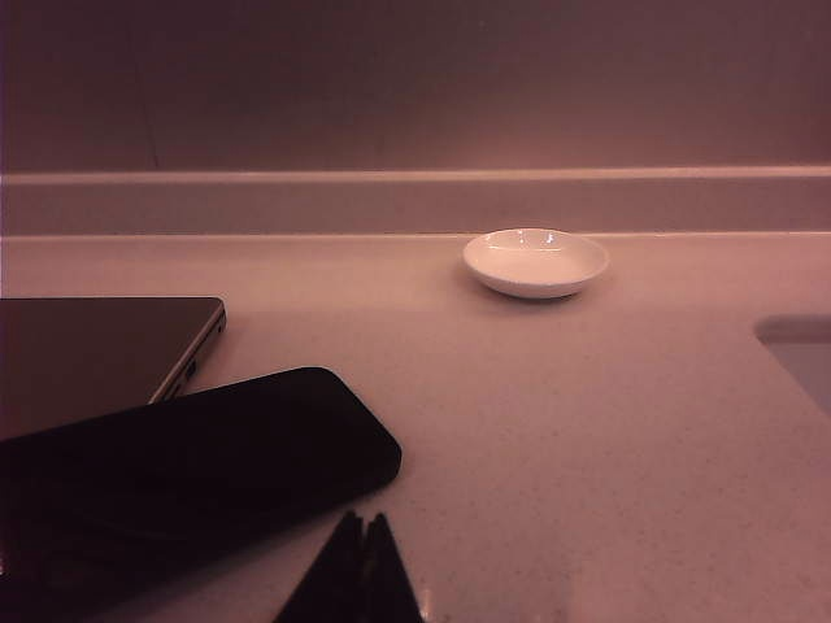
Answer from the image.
Could you estimate how far the phone at pixel (122,499) is from the camera? Answer: From the lens, the phone at pixel (122,499) is about 221 millimetres away.
Are my fingertips within 800 millimetres of the small white dish at pixel (521,262)? Answer: yes
State the lateral offset of the phone at pixel (122,499) with respect to the gripper tips. Answer: The side-to-side move that centers the gripper on the phone at pixel (122,499) is 105 millimetres left.
